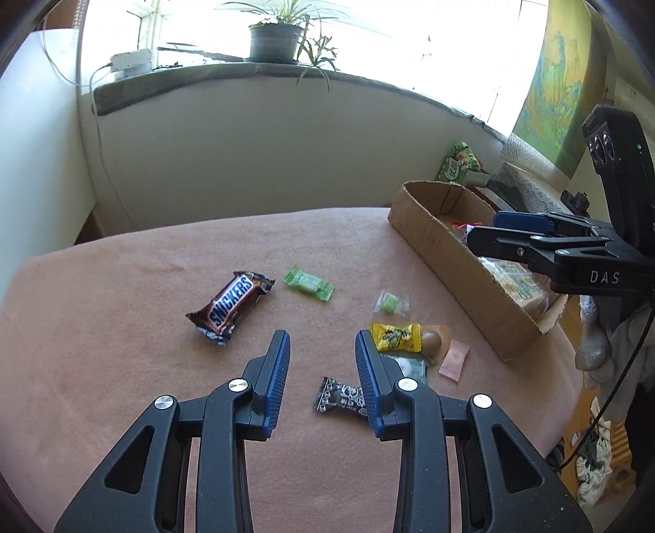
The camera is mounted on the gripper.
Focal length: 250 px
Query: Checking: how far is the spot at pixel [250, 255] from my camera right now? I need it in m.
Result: Around 0.262 m.
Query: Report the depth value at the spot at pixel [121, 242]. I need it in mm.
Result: I'd estimate 234 mm.
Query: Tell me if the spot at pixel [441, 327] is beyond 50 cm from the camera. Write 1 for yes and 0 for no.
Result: 0
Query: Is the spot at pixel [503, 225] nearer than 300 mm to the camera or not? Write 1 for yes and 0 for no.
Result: 1
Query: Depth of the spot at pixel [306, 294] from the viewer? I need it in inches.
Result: The depth is 9.4 in.
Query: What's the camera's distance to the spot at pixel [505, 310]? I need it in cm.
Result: About 19.9 cm.
